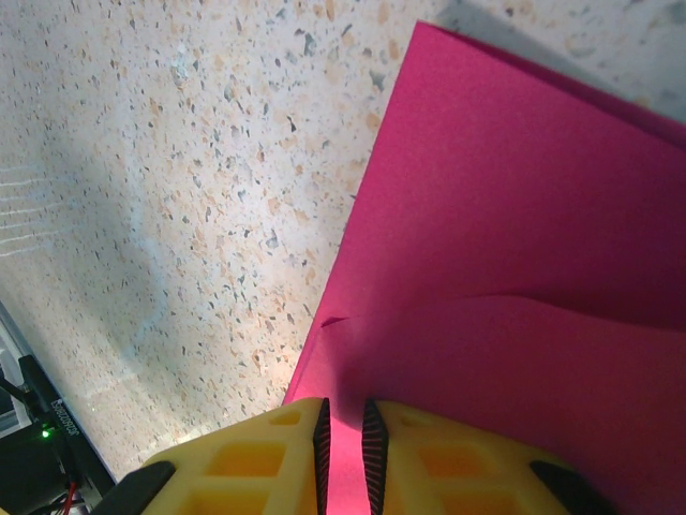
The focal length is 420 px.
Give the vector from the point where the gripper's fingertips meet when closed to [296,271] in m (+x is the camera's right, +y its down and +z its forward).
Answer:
(-0.012, -0.032, 0.004)

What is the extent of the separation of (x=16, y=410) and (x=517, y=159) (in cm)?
49.7

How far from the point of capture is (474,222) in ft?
0.207

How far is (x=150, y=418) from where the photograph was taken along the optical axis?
0.666ft

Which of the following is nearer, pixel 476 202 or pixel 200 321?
pixel 476 202

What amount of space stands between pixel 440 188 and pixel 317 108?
0.030 metres

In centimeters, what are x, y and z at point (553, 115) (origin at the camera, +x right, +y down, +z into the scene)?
(2.6, -1.8, 5.2)

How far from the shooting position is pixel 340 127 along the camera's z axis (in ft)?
0.253

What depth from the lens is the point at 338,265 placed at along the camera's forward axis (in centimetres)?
8.5

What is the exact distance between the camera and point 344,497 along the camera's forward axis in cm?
10.4

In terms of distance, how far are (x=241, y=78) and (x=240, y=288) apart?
5.3 cm

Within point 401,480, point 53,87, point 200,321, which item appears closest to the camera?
point 401,480

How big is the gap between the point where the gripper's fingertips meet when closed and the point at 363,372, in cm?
1.3

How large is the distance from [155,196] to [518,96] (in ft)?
0.377

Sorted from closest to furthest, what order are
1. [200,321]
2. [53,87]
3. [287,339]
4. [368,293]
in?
[368,293] < [287,339] < [200,321] < [53,87]

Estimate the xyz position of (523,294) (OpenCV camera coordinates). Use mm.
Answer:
(26, 5, 61)

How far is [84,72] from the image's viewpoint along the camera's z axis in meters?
0.145

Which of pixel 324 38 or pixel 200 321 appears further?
pixel 200 321

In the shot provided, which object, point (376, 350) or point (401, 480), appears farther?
point (376, 350)

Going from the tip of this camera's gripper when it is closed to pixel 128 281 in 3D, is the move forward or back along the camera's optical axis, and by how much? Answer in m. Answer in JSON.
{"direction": "forward", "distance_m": 0.079}

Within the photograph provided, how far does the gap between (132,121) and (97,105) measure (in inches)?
1.06

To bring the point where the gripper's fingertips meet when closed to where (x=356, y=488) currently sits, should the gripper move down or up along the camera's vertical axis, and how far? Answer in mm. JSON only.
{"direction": "down", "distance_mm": 19}

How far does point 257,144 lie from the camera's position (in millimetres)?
94

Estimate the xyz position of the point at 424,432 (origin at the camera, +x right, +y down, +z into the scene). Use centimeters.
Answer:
(1.4, 2.9, 7.1)

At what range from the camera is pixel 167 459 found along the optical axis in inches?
2.50

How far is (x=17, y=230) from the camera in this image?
0.290 metres
